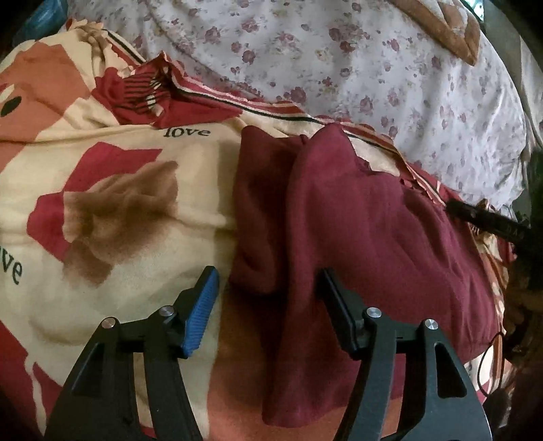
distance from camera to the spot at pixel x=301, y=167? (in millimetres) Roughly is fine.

around 139 mm

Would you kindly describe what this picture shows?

A crumpled dark red cloth, possibly a garment, lies on a cream, red and brown patterned cover beside a pale floral fabric, with black gripper fingers reaching in from the bottom and right edges.

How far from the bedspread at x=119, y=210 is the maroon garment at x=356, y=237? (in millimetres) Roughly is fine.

around 161 mm

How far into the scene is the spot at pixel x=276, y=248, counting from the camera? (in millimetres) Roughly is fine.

around 119 mm

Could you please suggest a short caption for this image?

Black grippers near crumpled maroon cloth

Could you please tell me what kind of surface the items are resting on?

A patterned fabric cover

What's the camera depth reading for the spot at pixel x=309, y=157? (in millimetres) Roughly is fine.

around 144 mm

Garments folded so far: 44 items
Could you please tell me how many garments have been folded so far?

So far, 44 garments have been folded.

